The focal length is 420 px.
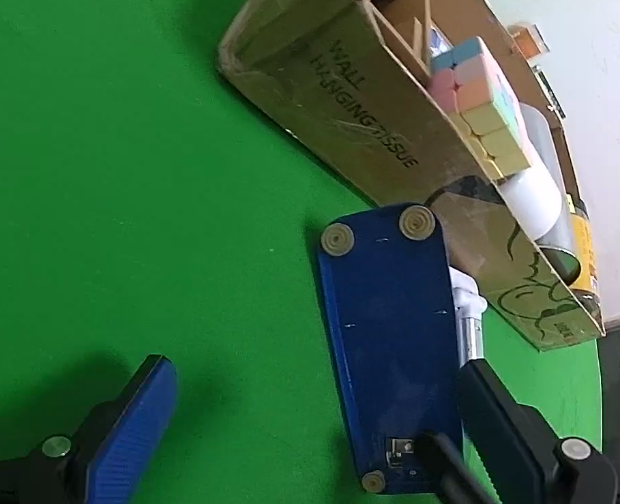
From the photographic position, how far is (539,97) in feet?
1.56

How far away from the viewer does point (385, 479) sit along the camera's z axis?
0.16m

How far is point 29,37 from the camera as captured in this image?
0.365 feet

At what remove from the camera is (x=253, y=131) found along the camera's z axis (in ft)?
0.58

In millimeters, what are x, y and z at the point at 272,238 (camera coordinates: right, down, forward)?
(-15, -5, 169)

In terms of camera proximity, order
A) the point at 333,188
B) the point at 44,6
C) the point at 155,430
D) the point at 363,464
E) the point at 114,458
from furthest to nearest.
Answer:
the point at 333,188 → the point at 363,464 → the point at 44,6 → the point at 155,430 → the point at 114,458

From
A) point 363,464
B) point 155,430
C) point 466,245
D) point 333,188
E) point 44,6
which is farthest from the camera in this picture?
point 466,245

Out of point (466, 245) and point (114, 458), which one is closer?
point (114, 458)

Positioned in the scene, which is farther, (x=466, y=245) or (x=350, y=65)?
(x=466, y=245)

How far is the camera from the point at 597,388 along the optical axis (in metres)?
0.61

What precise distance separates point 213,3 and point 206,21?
0.02 metres

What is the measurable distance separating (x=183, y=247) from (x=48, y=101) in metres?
0.07

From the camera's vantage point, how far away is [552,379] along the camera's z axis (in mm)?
405

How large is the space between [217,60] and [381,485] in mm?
201

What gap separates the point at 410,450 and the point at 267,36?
17.9cm

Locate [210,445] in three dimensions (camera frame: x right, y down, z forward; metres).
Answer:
(-0.033, 0.064, 0.125)

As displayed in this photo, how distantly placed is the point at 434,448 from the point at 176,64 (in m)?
0.19

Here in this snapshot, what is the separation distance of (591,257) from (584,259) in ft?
0.04

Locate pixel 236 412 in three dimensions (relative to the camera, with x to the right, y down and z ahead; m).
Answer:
(-0.025, 0.055, 0.136)

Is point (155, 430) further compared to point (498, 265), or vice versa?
point (498, 265)

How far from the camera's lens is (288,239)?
0.17m

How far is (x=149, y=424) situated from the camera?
0.293ft

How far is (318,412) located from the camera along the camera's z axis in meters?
0.16
